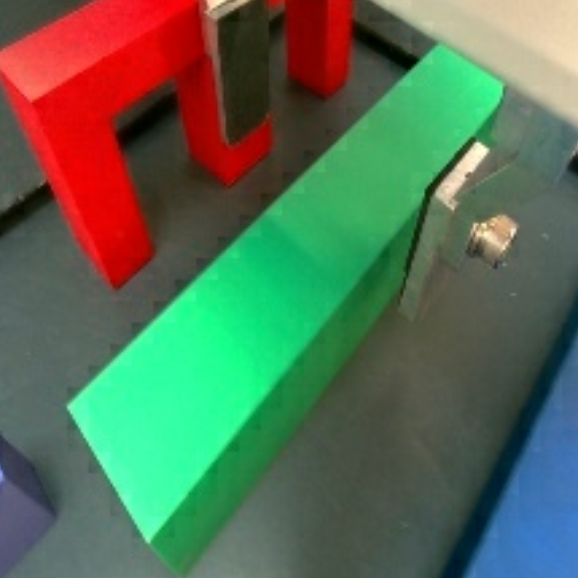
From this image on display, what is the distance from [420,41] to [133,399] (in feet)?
0.747

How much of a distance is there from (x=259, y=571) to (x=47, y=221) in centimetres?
14.9

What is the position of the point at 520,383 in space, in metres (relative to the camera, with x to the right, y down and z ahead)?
(0.085, 0.026, 0.154)

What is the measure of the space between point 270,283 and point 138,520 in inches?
2.34

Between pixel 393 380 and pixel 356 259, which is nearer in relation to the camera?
pixel 356 259

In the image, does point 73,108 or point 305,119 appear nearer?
point 73,108

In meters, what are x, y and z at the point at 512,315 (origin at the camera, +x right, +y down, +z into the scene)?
(0.090, 0.008, 0.167)

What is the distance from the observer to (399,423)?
0.483ft

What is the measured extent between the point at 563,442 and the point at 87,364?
156 mm

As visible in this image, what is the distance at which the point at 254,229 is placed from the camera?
139 mm

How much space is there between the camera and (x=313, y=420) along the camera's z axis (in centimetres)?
14.8

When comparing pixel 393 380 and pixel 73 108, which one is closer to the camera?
pixel 73 108

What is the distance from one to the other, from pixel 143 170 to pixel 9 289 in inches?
2.77

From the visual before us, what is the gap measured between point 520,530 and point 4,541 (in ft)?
0.451

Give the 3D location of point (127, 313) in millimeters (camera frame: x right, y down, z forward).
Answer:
(-65, 7, 169)

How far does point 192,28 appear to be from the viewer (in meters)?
0.150

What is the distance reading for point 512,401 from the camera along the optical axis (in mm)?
150

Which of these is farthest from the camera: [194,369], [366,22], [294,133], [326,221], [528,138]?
[366,22]

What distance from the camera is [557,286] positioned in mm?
173

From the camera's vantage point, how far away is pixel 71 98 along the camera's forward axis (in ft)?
0.424

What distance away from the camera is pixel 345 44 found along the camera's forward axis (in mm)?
225

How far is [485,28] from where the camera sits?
59 mm

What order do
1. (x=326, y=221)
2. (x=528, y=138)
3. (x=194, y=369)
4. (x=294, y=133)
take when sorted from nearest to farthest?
(x=528, y=138), (x=194, y=369), (x=326, y=221), (x=294, y=133)
